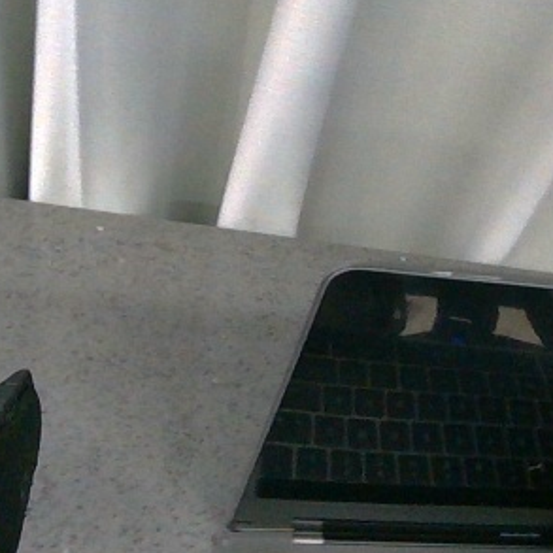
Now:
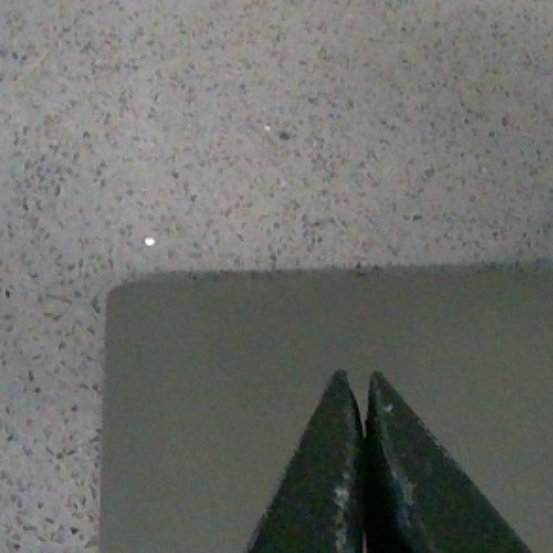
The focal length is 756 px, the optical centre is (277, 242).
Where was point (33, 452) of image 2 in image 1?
out of view
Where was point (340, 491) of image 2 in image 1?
on the gripper
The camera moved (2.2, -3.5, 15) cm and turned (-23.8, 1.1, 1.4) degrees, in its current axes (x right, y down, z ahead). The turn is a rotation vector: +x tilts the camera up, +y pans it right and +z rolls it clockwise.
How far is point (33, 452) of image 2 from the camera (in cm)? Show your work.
Same point in image 1: out of view, so can't triangulate
Estimated depth: about 21.7 cm
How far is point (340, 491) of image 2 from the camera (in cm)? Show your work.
Same point in image 1: it moves with the camera, so can't triangulate
Estimated depth: about 7.5 cm
